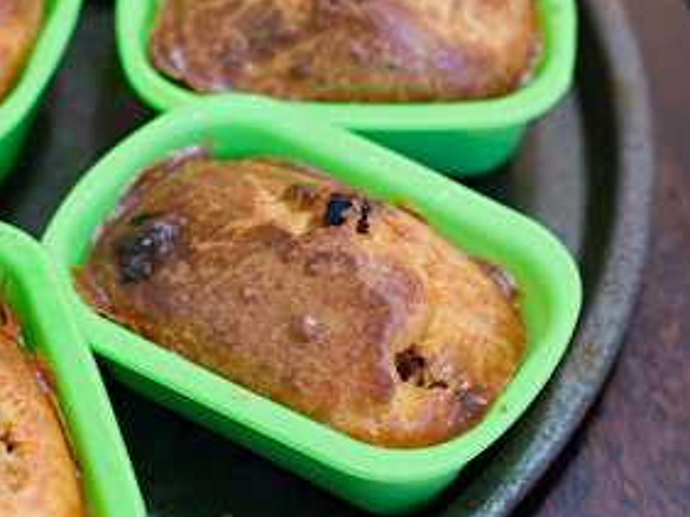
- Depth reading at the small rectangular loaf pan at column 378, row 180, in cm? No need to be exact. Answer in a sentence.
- The camera sees the small rectangular loaf pan at column 378, row 180 at a depth of 42 centimeters.
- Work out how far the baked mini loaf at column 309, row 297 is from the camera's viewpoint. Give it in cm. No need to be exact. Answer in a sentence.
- Measured from the camera, the baked mini loaf at column 309, row 297 is 40 centimeters away.
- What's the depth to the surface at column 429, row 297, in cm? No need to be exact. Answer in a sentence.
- The camera's distance to the surface at column 429, row 297 comes out to 40 centimeters.
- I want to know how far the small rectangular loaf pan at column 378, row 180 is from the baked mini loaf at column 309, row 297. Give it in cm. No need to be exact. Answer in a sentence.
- Between the small rectangular loaf pan at column 378, row 180 and the baked mini loaf at column 309, row 297, the distance is 4 centimeters.
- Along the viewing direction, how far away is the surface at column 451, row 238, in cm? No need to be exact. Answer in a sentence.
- The picture puts the surface at column 451, row 238 at a depth of 42 centimeters.
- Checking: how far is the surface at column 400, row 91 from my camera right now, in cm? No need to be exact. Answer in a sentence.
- In this image, the depth of the surface at column 400, row 91 is roughly 44 centimeters.
